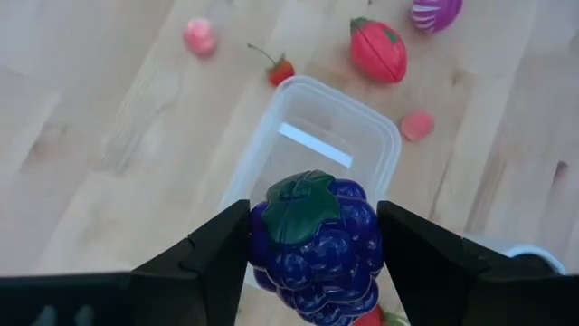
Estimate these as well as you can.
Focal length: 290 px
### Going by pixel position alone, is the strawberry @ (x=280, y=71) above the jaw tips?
Yes

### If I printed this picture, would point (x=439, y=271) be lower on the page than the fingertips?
Yes

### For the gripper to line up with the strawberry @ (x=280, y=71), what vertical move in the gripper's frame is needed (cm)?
4.4 cm up

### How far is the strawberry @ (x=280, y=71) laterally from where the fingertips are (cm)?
2.1 cm left

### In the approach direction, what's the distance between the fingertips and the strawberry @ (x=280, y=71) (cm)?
Roughly 20.0 cm

